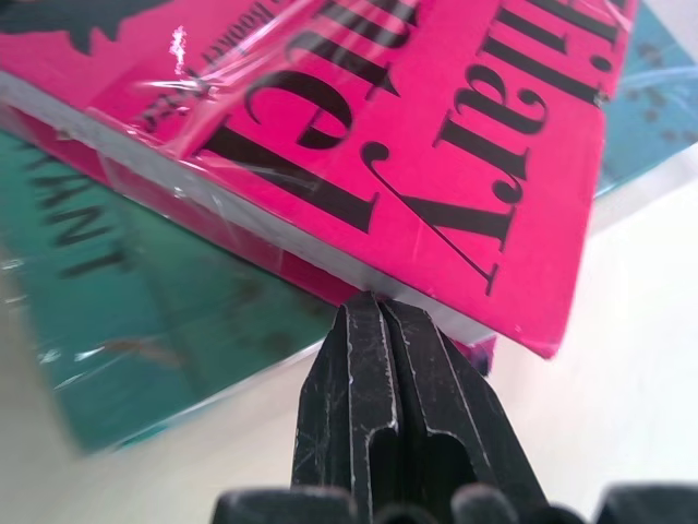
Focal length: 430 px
Is the spot at (682, 116) farther from the camera than the spot at (104, 262), or is it the other way around?
Options: the spot at (104, 262) | the spot at (682, 116)
the spot at (682, 116)

In three-dimensional space, how far apart are the spot at (682, 116) and the spot at (452, 31)?
Options: 8 cm | 5 cm | 21 cm | 13 cm
13 cm

As seen in the photo, which lies farther from the camera: the spot at (408, 343) or the spot at (483, 174)?
Options: the spot at (483, 174) | the spot at (408, 343)
the spot at (483, 174)

Out of the spot at (417, 238) and the spot at (452, 31), which one is the farther away?
Options: the spot at (452, 31) | the spot at (417, 238)
the spot at (452, 31)

Would you say the spot at (486, 275) lies more than 7 cm from where the camera is?
Options: Yes | No
Yes

What's the 3D distance the spot at (104, 262) to the spot at (483, 174)?
Options: 20 cm | 5 cm | 42 cm | 9 cm
9 cm

